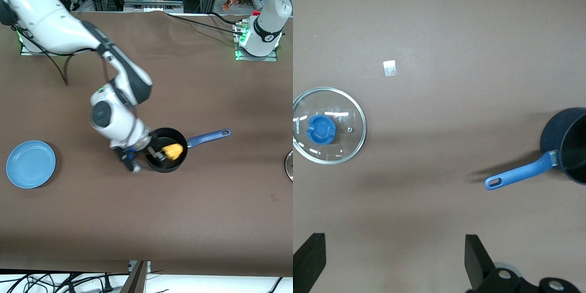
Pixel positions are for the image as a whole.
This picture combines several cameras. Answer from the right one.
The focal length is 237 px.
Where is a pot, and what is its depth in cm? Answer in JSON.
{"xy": [578, 147], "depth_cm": 57.0}
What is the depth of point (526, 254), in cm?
64.1
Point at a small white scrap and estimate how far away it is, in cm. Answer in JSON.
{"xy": [389, 68], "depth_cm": 50.2}
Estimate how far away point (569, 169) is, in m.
0.579
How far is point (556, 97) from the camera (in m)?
0.542
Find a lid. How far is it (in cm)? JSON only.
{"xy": [326, 134], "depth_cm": 47.9}
